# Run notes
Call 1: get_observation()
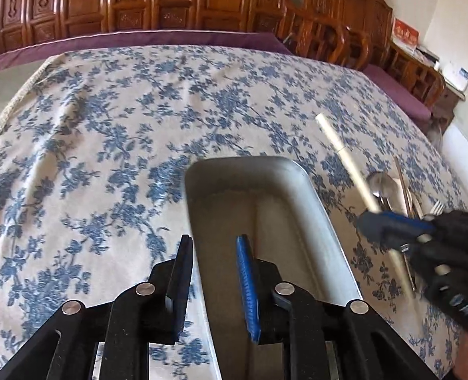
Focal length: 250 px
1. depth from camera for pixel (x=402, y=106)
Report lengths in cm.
89.1
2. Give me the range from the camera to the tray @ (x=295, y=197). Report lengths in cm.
25.7
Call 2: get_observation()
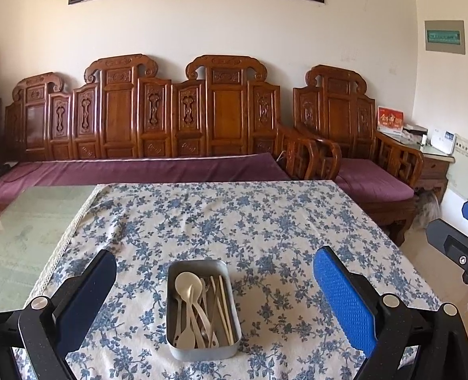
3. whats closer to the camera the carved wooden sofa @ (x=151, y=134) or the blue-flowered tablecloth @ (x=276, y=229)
blue-flowered tablecloth
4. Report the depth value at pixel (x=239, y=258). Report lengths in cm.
58.8
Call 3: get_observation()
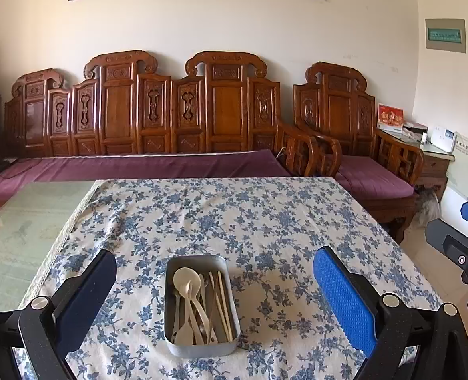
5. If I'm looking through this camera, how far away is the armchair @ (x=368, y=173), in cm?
131.3
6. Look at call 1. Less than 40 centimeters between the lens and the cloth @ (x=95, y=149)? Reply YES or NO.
YES
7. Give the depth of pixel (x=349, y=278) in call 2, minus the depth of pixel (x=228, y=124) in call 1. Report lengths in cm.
-26.0
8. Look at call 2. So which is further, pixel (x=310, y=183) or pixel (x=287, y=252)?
pixel (x=310, y=183)
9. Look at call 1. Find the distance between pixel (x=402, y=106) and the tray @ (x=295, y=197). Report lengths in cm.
103.5
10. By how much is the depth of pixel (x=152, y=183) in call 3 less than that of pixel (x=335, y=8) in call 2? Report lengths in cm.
44.0
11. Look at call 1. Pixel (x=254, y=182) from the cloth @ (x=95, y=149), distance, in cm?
20.4
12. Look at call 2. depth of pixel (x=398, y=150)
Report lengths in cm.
137.5
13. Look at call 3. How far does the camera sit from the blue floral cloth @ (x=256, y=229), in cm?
67.5
